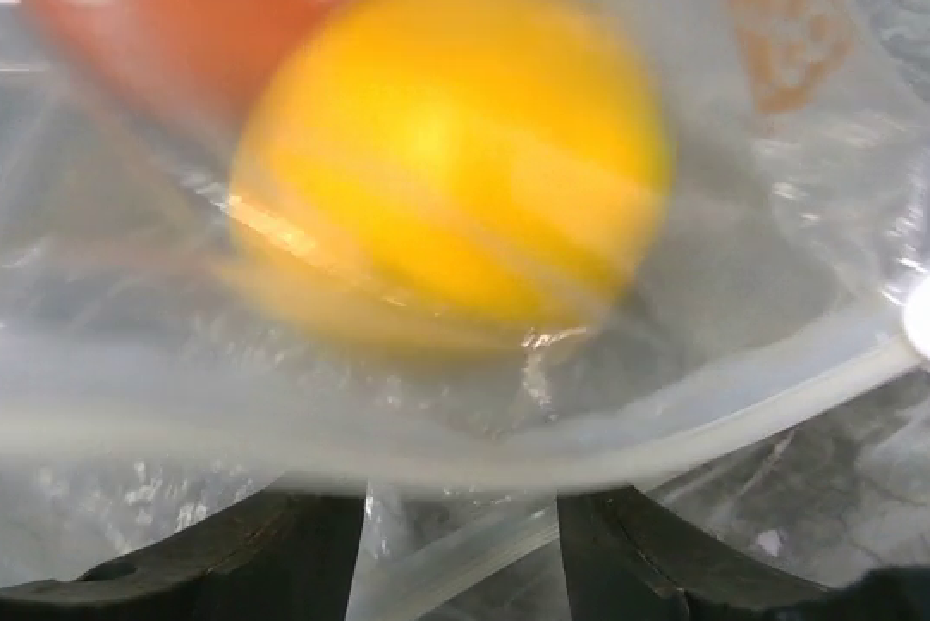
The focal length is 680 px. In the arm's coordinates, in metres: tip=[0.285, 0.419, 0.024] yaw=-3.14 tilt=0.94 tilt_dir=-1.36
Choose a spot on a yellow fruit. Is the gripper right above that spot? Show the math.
Yellow fruit: at (452, 164)
Spot straight below the gripper: (473, 451)
Error right in the image ≈ 0.004 m
Error up in the image ≈ 0.059 m
Image right, in the arm's axes = (cos(yaw), sin(yaw)) = (cos(-3.14), sin(-3.14)) = (-1.000, -0.002)
Image up, in the arm's axes = (-sin(yaw), cos(yaw)) = (0.002, -1.000)
Move = error right · image right + error up · image up = 0.004 · (-1.000, -0.002) + 0.059 · (0.002, -1.000) = (-0.004, -0.059) m
Target = tip + move = (0.285, 0.419) + (-0.004, -0.059) = (0.281, 0.360) m
Length of the move = √((-0.004)² + (-0.059)²) = 0.059 m
Lined up (within 0.02 m)? 0.059 ≥ 0.02, so no
